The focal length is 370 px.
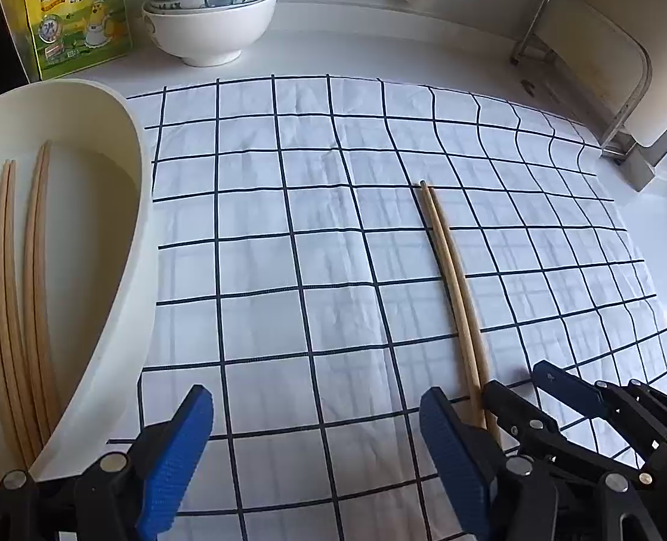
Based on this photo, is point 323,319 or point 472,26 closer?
point 323,319

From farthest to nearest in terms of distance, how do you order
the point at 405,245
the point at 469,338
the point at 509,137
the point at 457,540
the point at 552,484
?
the point at 509,137 → the point at 405,245 → the point at 469,338 → the point at 457,540 → the point at 552,484

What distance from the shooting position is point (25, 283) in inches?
5.82

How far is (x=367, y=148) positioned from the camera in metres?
0.261

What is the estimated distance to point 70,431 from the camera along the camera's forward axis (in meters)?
0.081

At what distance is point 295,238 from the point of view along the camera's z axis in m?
0.211

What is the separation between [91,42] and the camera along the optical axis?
0.275m

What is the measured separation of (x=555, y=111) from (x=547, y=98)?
0.111 ft

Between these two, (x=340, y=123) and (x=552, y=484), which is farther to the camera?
(x=340, y=123)

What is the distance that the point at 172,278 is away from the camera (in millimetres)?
189

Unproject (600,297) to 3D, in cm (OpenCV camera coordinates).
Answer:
(20.9, 1.6, 23.0)

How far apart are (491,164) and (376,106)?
0.354ft

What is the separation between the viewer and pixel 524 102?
14.57 inches

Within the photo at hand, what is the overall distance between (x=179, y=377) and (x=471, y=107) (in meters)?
0.309

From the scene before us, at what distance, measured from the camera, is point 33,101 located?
0.552ft

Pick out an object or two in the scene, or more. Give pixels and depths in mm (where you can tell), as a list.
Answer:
- metal rack (586, 53)
- white oval dish (121, 232): 173 mm
- yellow seasoning pouch (79, 6)

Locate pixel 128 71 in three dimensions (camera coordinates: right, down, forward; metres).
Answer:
(-0.209, -0.213, 0.297)

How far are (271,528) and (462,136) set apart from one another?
1.035 feet
